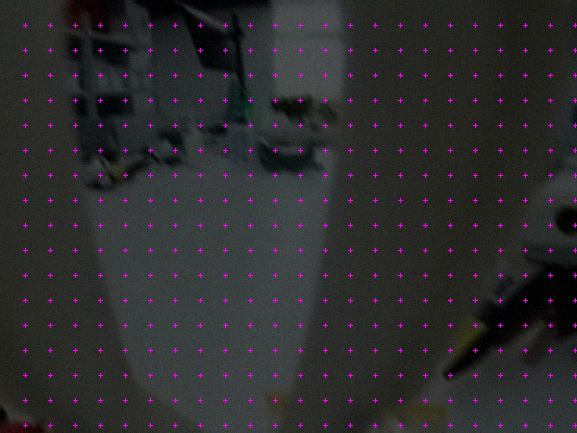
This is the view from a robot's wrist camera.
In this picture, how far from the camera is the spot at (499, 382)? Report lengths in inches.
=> 10.6 inches
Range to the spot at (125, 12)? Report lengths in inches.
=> 154.0 inches
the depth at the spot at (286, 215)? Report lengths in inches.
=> 28.2 inches
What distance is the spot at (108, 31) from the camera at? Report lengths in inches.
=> 149.2 inches
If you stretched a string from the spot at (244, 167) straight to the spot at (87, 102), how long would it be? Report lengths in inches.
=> 100.5 inches
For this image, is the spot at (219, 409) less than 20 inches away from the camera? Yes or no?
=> yes
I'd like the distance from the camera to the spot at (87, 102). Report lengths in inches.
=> 119.7 inches
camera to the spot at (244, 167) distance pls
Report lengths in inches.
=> 47.0 inches
